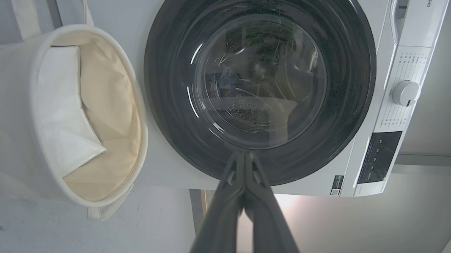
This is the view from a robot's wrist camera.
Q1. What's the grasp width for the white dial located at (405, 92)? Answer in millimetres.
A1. approximately 45 millimetres

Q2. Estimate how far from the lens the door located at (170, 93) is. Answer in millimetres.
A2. approximately 464 millimetres

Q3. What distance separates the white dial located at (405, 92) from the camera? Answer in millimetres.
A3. approximately 418 millimetres

